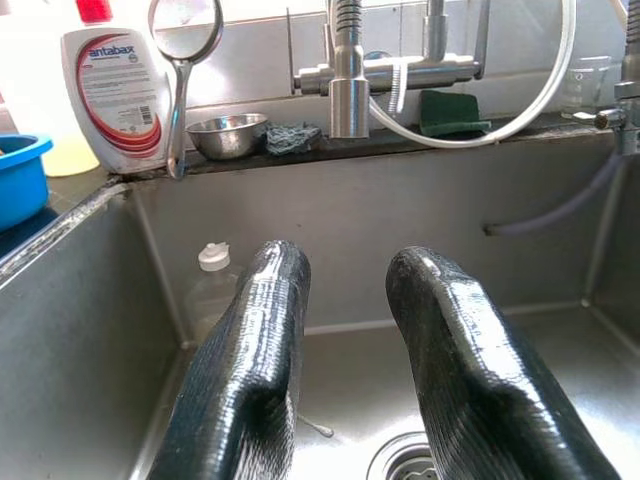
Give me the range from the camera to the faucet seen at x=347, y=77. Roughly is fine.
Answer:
The depth is 22 cm.
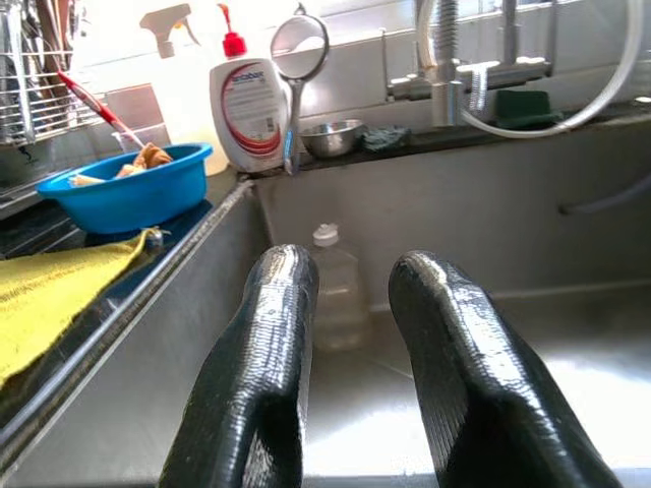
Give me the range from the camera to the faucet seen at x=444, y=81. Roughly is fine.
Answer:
The depth is 31 cm.
